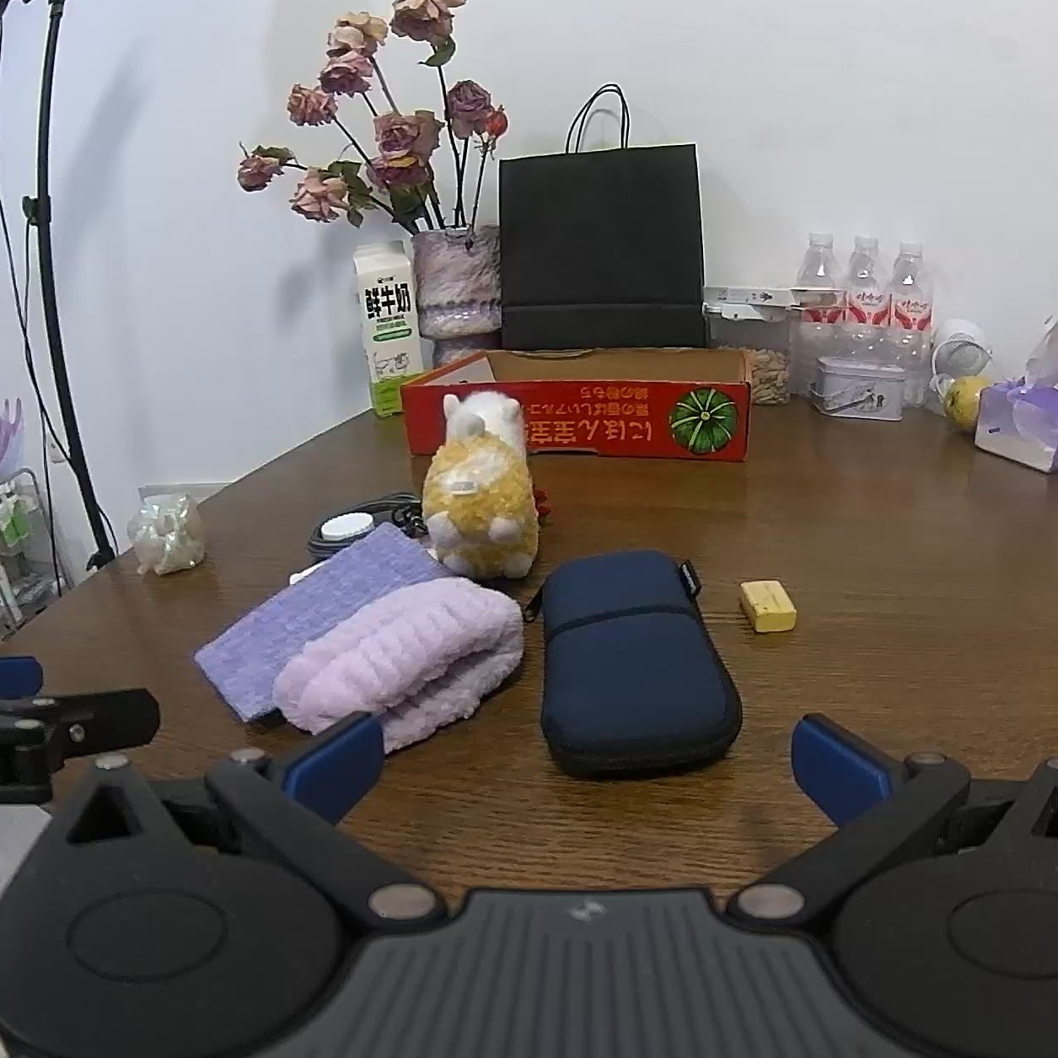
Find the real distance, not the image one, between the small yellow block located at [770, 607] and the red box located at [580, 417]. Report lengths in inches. My estimate is 12 in.
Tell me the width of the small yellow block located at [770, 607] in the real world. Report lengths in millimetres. Close to 27 mm.
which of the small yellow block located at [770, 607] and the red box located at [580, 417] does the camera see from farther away I'd go with the red box.
